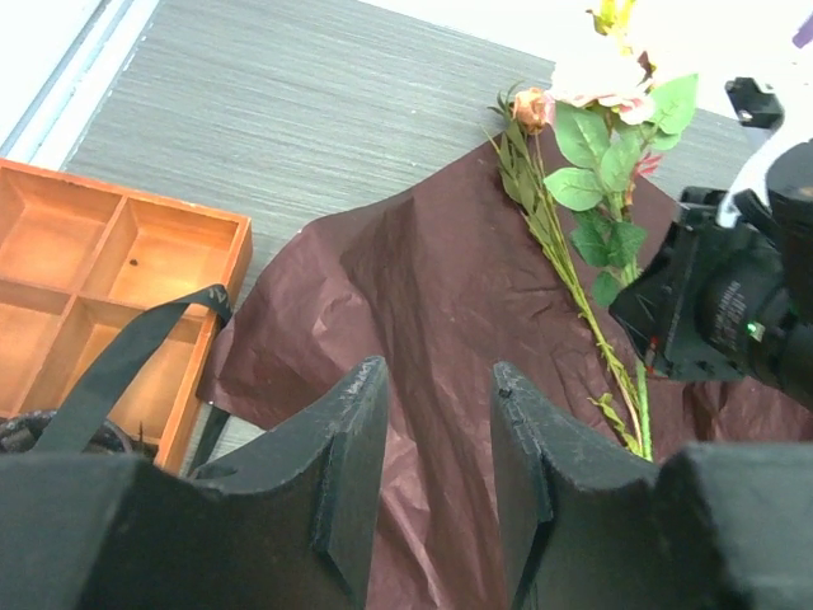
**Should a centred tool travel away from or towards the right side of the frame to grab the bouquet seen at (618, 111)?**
towards

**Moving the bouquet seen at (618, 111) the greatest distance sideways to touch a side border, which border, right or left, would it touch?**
left

